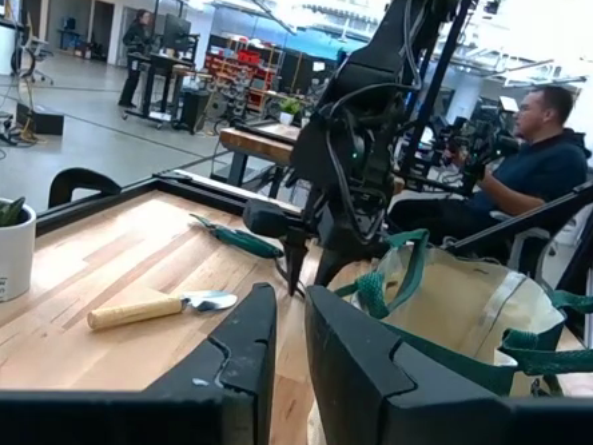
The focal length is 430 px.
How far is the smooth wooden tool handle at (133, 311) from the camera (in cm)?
42.1
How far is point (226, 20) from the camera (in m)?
4.660
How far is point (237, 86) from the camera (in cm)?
470.1
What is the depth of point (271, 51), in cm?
444.1
